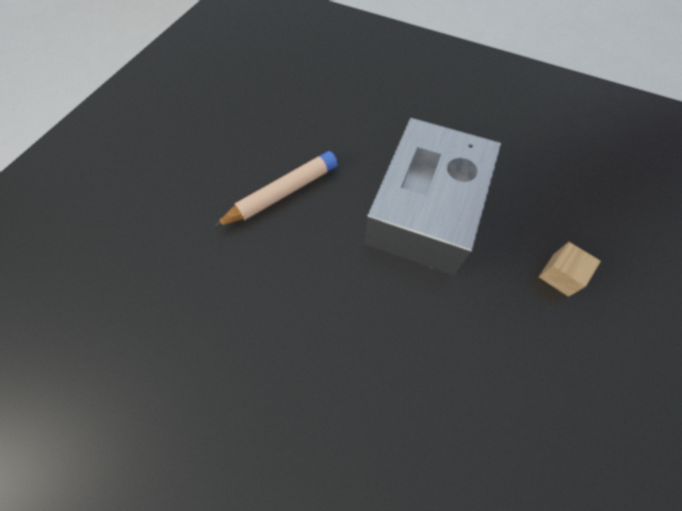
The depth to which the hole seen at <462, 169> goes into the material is 2 cm.
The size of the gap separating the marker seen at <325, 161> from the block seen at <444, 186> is 6 cm.
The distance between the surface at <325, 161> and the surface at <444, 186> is 13 cm.
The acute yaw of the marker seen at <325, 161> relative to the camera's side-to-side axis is 36°.
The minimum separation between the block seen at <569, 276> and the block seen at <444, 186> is 8 cm.
